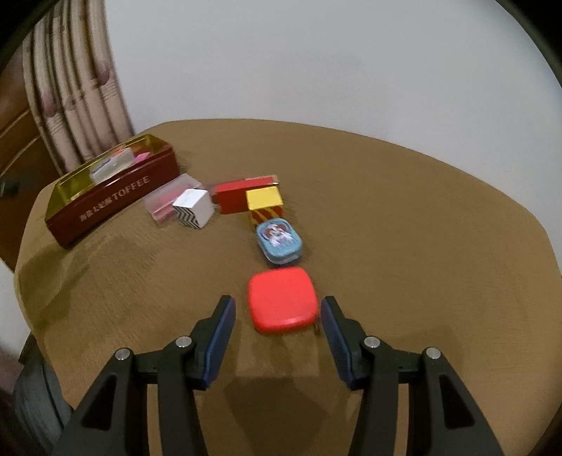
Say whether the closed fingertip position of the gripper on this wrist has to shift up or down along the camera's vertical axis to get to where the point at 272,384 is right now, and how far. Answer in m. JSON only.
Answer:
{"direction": "down", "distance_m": 0.064}

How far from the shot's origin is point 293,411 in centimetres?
10.9

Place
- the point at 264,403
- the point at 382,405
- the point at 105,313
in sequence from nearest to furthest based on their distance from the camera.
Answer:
1. the point at 382,405
2. the point at 264,403
3. the point at 105,313

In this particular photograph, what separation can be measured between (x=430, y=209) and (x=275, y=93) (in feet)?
1.27

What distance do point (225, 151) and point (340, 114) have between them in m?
0.24

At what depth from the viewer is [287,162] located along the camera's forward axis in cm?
28.9

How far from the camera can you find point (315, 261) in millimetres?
187

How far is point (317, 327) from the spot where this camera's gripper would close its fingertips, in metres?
0.04

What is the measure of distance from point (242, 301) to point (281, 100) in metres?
0.43

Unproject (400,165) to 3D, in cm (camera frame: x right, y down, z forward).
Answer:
(18.5, -10.8, 27.6)

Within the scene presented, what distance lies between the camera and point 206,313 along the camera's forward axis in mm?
157

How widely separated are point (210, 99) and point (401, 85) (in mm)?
463

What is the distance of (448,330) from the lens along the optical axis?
0.442 ft

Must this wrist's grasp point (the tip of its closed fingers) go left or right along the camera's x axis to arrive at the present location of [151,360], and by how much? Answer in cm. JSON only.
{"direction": "left", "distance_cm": 5.2}

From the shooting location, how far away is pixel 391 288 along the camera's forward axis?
16.8 cm

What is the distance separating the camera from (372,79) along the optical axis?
294mm

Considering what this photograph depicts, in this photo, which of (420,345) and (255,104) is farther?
(255,104)

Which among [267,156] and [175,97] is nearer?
[267,156]

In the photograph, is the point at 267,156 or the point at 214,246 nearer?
the point at 214,246

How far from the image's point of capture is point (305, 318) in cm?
13.1

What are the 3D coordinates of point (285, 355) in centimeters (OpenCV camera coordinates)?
(0.4, 8.3, 13.5)

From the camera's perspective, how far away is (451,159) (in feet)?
1.01

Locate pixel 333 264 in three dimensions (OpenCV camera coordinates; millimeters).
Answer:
(48, 24, 185)

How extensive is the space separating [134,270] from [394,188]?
0.32 meters

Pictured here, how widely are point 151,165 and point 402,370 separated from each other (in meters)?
0.36

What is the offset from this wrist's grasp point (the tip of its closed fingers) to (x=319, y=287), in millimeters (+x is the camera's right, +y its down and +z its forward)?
(32, 4, 41)

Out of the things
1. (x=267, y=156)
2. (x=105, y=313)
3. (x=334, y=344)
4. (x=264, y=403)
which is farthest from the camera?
(x=267, y=156)
